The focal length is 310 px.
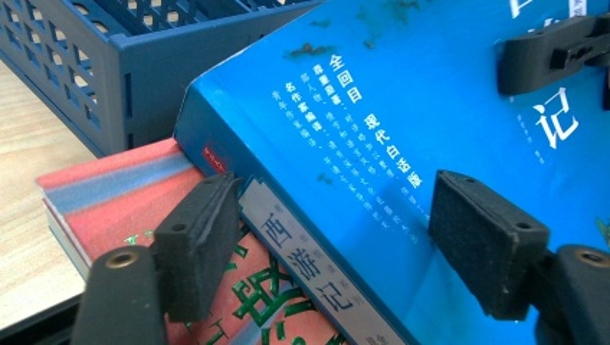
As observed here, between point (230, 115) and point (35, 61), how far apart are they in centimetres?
15.7

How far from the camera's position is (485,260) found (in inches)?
2.74

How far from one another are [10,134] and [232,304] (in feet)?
0.564

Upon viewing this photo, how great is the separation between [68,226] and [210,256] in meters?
0.053

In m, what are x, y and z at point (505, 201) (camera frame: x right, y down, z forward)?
(0.048, 0.007, 0.074)

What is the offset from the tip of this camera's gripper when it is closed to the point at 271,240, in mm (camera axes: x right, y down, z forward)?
(-21, 16, -7)

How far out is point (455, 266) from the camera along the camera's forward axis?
8.3 cm

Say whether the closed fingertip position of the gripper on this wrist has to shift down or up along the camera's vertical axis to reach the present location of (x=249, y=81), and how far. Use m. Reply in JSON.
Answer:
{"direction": "up", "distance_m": 0.038}

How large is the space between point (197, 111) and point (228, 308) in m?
0.060

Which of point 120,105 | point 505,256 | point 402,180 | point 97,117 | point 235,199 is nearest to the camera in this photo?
point 505,256

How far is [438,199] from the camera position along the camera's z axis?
0.298 ft

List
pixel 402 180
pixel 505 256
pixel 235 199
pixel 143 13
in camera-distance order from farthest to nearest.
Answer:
pixel 143 13
pixel 402 180
pixel 235 199
pixel 505 256

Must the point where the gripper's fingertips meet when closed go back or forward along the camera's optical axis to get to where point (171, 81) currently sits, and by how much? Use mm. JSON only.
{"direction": "forward", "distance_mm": 36}

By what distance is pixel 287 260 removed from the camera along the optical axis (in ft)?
0.351

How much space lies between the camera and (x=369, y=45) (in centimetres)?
12.6

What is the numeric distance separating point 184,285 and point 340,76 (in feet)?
0.292

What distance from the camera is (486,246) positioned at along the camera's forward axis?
0.227ft

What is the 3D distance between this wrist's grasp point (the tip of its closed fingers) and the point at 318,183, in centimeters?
1.5

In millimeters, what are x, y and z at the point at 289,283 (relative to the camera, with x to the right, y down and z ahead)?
(-5, 39, 109)

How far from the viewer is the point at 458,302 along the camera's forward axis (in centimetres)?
9.6

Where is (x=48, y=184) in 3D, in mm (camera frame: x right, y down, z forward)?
(-79, 4, 94)

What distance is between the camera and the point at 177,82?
153 millimetres

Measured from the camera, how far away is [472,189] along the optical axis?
0.080 m

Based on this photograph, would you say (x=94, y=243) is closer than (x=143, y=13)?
Yes

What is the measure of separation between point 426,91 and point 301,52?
0.057 m

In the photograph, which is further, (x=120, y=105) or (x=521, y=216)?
(x=120, y=105)

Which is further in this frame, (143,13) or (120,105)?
(143,13)
